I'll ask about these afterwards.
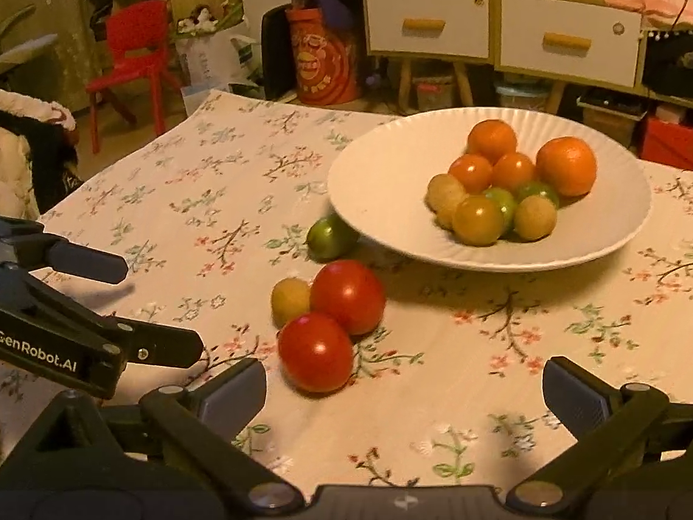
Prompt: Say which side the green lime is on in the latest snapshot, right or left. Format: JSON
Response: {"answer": "right"}

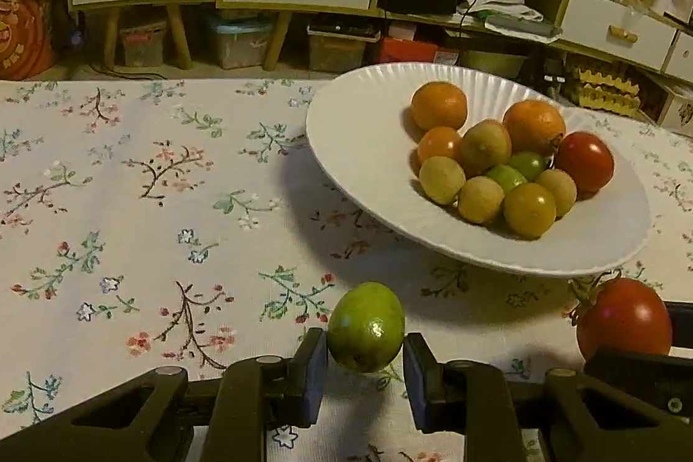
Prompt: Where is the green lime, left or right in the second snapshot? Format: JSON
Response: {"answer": "right"}

